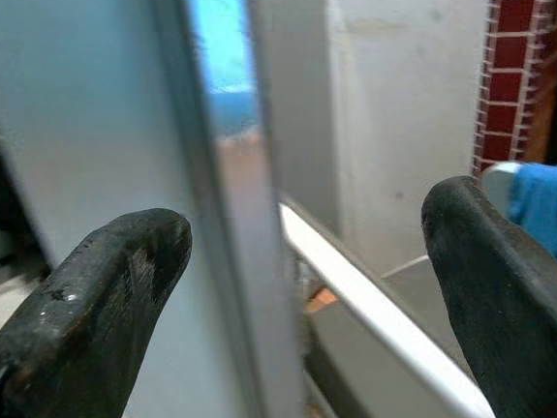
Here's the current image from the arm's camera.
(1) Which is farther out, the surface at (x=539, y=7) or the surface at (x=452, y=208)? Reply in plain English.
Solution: Given the surface at (x=539, y=7) and the surface at (x=452, y=208), the farther one from the lens is the surface at (x=539, y=7).
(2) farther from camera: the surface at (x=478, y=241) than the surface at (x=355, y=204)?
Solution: no
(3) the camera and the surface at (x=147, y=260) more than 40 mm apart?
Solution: yes
